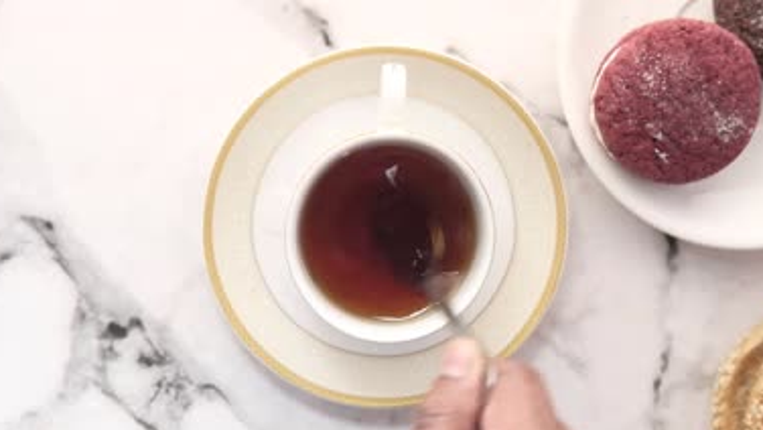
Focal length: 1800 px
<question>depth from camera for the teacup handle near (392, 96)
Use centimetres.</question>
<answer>72.8 centimetres</answer>
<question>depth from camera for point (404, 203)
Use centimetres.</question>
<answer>73.5 centimetres</answer>
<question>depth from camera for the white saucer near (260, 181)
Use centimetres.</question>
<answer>73.0 centimetres</answer>
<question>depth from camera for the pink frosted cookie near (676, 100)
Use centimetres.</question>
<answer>72.8 centimetres</answer>
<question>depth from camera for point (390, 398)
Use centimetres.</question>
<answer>73.9 centimetres</answer>
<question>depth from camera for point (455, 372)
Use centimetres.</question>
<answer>64.7 centimetres</answer>
